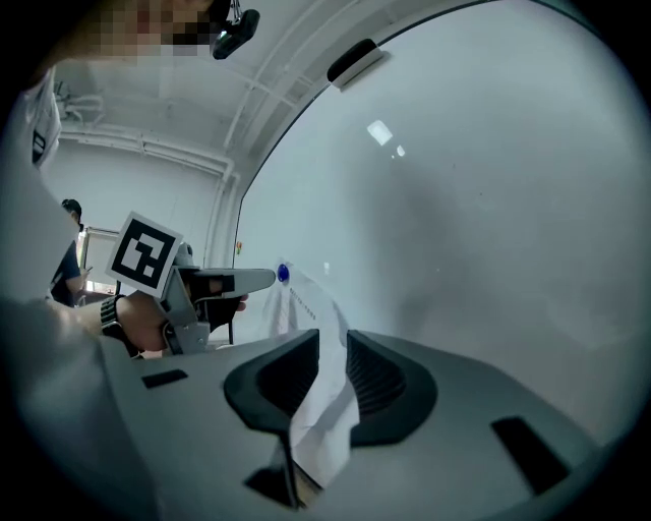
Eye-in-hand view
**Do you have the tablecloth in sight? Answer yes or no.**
No

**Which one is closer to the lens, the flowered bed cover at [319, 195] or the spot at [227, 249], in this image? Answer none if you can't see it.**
none

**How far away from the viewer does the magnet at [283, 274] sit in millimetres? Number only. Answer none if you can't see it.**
238

